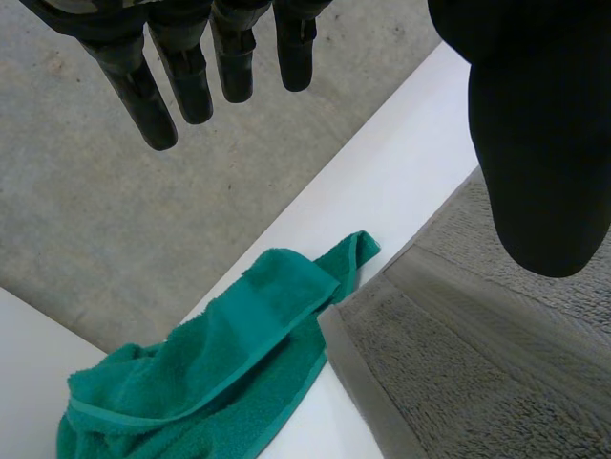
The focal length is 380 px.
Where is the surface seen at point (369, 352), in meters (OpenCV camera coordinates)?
(0.038, 0.071, 0.221)

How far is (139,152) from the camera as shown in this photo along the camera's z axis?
0.61 m

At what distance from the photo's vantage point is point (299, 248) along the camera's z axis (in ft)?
1.62

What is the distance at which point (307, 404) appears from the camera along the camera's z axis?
0.27 meters

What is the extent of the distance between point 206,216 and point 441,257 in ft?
1.58

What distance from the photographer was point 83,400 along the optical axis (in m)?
0.34

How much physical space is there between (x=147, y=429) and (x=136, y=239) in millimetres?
393

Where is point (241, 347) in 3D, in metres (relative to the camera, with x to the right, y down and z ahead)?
(-0.057, 0.101, 0.328)

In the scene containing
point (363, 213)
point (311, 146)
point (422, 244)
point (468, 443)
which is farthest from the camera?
point (311, 146)

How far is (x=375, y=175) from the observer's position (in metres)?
0.47

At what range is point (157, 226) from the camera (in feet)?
2.10

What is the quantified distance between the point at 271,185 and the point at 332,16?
1.026 feet

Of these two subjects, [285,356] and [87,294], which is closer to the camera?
[285,356]

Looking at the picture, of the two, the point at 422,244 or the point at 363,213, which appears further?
the point at 363,213

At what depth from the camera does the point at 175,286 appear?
0.67 meters

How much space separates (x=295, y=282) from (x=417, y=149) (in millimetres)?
213

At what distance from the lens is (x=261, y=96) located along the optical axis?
25.29 inches

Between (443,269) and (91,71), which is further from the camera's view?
(91,71)

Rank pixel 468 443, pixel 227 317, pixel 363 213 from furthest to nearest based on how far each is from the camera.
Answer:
pixel 363 213, pixel 227 317, pixel 468 443

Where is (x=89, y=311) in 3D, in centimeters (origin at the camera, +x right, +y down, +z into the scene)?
(-37.1, 13.4, 63.6)

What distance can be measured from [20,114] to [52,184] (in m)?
0.11

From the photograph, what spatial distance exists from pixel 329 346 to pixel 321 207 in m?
0.28

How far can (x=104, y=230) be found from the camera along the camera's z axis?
617mm
